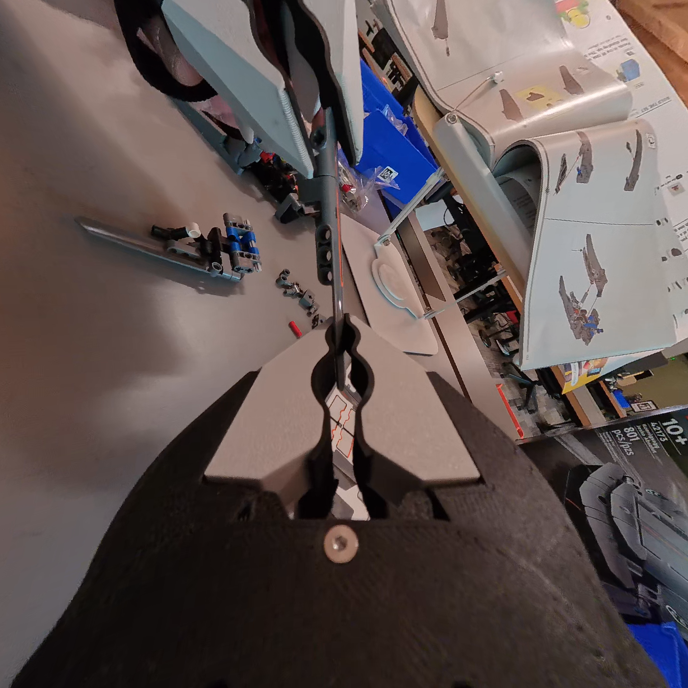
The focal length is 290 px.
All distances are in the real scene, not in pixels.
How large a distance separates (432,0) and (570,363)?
429mm

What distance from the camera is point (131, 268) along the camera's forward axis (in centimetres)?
18.6

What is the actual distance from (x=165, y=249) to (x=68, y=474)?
0.142m

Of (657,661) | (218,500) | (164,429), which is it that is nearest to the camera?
(218,500)

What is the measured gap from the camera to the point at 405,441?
72 millimetres

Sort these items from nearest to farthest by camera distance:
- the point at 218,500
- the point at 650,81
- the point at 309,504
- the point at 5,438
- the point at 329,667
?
the point at 329,667
the point at 218,500
the point at 5,438
the point at 309,504
the point at 650,81

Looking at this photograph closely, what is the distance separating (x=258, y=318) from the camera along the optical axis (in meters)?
0.241

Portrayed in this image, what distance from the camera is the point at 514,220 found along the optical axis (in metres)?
0.287

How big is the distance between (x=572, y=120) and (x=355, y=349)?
39.1 cm

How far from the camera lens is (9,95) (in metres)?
0.180

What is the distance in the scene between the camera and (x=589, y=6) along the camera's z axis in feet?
1.180

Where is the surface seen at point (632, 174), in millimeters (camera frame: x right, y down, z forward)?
(294, -173, 295)

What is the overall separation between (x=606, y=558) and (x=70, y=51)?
0.763 m

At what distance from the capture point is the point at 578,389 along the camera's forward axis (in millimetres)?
1556

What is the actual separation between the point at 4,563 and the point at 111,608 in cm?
11.6

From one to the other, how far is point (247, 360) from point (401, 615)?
0.193 metres

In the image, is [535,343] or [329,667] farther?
[535,343]

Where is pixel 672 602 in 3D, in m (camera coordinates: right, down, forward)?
(0.372, 0.293, 0.327)

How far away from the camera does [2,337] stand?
0.131m

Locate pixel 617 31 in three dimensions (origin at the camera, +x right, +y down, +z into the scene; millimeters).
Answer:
(337, -385, 357)

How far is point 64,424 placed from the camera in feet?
0.436

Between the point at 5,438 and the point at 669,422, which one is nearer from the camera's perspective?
the point at 5,438

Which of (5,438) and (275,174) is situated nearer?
(5,438)
